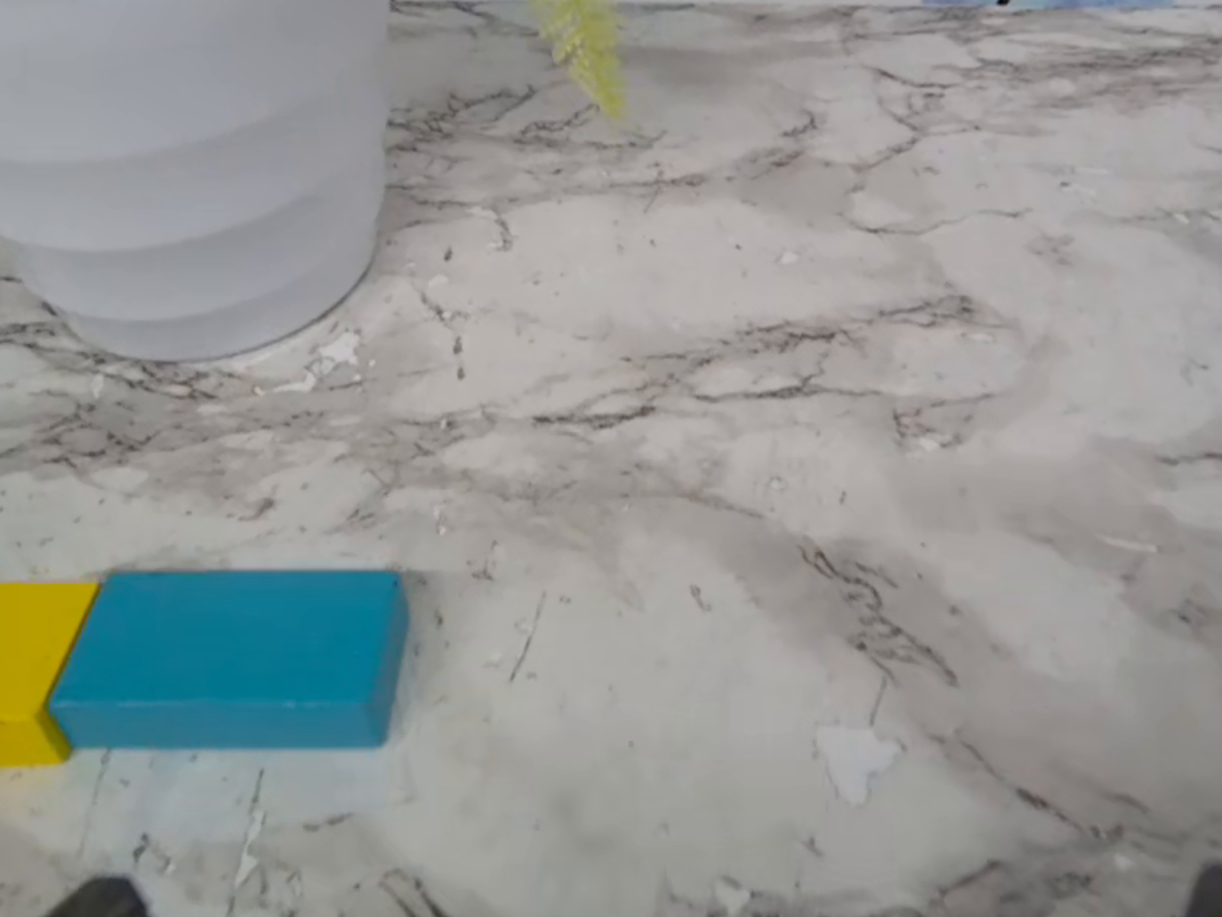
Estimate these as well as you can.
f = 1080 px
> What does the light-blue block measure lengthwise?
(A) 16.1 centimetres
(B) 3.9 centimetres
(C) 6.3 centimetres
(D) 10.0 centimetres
C
